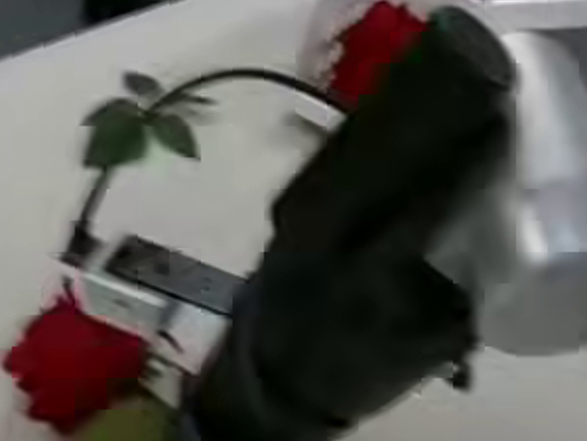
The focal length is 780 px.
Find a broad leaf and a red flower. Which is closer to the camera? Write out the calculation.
Broad leaf: pixel (172, 132), depth ≈ 65.9 cm
Red flower: pixel (64, 365), depth ≈ 39.2 cm
Compare the depths: 39.2 < 65.9
Answer: red flower
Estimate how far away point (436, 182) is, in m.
0.24
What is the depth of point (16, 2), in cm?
231.3
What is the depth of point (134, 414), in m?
0.44
